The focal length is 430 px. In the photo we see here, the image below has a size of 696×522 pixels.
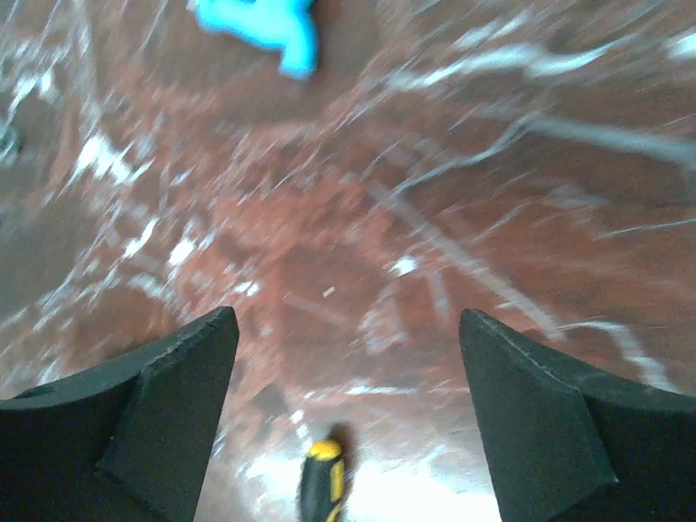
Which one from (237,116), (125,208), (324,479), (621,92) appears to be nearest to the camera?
(621,92)

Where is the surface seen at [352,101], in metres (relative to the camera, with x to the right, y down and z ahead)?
(0.001, -0.103, 0.269)

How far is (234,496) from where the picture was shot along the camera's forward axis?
28.9 cm

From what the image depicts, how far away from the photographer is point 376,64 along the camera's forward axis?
26.4 cm

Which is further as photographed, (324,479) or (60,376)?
(60,376)

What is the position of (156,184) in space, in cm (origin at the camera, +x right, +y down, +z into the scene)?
(-15.1, -6.2, 32.9)

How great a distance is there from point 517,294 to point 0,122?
1.606 ft

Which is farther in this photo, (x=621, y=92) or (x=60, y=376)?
(x=60, y=376)

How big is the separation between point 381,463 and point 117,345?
227 millimetres

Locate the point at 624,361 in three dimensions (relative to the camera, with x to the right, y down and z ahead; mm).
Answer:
(134, 48, 207)

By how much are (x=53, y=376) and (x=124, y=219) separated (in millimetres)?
154

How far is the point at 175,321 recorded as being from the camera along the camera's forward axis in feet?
1.04

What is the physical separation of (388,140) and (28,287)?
13.84 inches

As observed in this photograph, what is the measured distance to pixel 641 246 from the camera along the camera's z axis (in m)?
0.21

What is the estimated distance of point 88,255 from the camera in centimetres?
35.5

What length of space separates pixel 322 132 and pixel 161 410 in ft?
0.71

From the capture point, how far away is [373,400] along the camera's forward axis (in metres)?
0.26

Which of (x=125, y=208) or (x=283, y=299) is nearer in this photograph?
(x=283, y=299)

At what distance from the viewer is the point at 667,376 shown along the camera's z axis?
0.658ft

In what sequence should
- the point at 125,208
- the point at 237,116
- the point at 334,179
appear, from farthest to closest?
the point at 125,208 > the point at 237,116 > the point at 334,179

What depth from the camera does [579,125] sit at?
0.22 m

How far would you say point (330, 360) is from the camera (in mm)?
267

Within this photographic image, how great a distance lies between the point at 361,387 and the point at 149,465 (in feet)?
0.58
